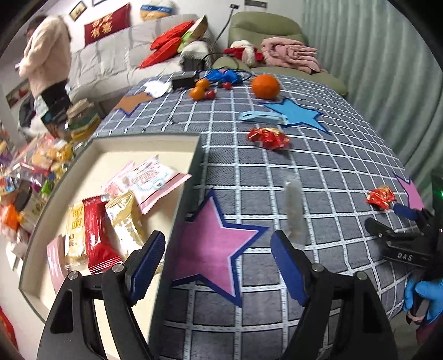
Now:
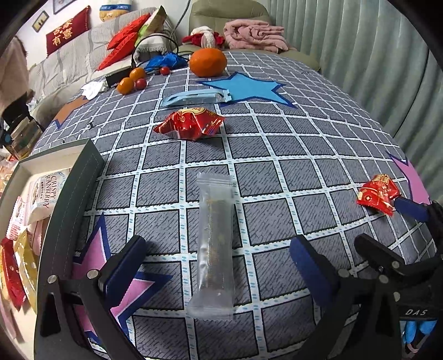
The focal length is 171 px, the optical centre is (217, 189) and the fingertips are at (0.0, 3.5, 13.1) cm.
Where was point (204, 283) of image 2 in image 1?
[291, 231]
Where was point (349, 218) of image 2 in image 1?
[361, 209]
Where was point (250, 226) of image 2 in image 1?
[309, 204]
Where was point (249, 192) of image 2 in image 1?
[307, 185]
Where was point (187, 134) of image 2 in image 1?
[267, 145]
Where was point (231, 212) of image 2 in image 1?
[299, 195]
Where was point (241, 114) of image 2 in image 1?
[296, 136]
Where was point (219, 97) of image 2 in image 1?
[280, 120]
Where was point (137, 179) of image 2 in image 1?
[237, 169]
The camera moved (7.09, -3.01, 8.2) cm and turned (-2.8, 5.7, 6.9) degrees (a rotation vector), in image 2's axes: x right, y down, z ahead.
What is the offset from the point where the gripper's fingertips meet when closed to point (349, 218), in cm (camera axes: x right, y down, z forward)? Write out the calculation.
Same point in image 1: (361, 209)
Lens distortion: too large to triangulate
Depth by eye ≈ 11.7 cm
Right of the camera ≈ 11.8 cm
Down from the camera ≈ 2.6 cm
From the fingertips = (right, down, depth) - fingertips = (11.8, 2.6, 11.7) - (0.0, 3.5, 13.1) = (11.8, -0.9, -1.4) cm
Between the fingers? no
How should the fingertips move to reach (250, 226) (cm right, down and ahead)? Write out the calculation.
Same point in image 1: (309, 204)
Lens distortion: large, but it mostly cancels out here
Corrected for the turn = (309, 204) rotated by (2.8, -5.7, -6.9) degrees = (289, 185)
Disparity in y = 185 - 226 = -41 px
Pixels from centre = 185 - 189 = -4 px
Depth = (focal length · move down - pixels from centre · move ahead) / disparity = (171 · (-3.01) - (-4) · 8.2) / (-41) = (-514.71 - (-32.8)) / (-41) = -481.91 / (-41) = 11.8 cm
Right of the camera ≈ 2.4 cm
Down from the camera ≈ 2.7 cm
From the fingertips = (right, down, depth) - fingertips = (2.4, 2.7, 11.8) - (0.0, 3.5, 13.1) = (2.4, -0.8, -1.3) cm
Between the fingers? maybe
